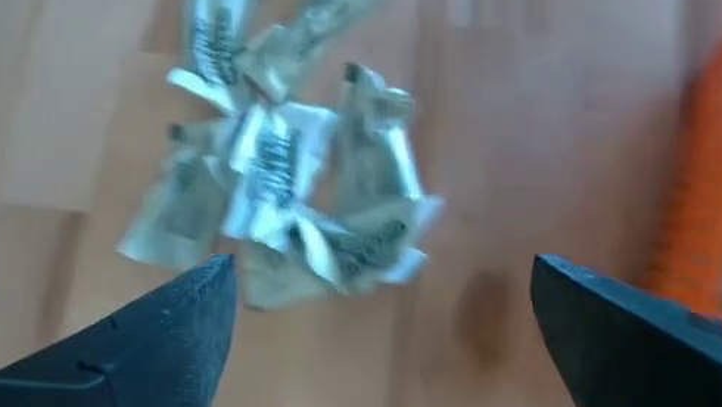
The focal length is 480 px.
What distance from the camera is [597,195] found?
174 mm

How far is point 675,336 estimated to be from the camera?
0.070 metres

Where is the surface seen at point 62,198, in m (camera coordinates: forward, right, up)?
(0.186, -0.120, 0.002)

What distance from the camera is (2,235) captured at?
0.185m

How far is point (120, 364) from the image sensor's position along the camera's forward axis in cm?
6.1

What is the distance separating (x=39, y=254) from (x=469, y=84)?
180mm

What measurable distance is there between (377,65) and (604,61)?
8.6 centimetres

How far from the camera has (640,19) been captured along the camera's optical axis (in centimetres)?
18.5

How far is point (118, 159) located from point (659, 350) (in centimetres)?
18.6

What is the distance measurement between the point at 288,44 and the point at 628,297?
0.482 ft

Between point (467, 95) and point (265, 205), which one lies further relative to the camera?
point (467, 95)

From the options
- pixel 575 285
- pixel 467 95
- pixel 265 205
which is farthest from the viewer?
pixel 467 95

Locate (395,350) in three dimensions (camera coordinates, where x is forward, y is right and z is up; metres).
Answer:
(0.169, 0.012, -0.051)

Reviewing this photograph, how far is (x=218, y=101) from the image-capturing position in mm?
179

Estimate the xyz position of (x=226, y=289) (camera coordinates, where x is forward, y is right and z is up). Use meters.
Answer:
(0.098, -0.028, -0.018)

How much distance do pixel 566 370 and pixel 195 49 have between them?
0.170 m

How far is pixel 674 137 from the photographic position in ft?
0.577

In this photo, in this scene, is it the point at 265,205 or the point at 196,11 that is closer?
the point at 265,205

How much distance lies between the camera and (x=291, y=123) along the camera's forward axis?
7.15 inches

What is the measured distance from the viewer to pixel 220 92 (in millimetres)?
183

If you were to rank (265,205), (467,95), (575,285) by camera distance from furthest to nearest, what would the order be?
(467,95) → (265,205) → (575,285)

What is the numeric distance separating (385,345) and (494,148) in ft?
0.269
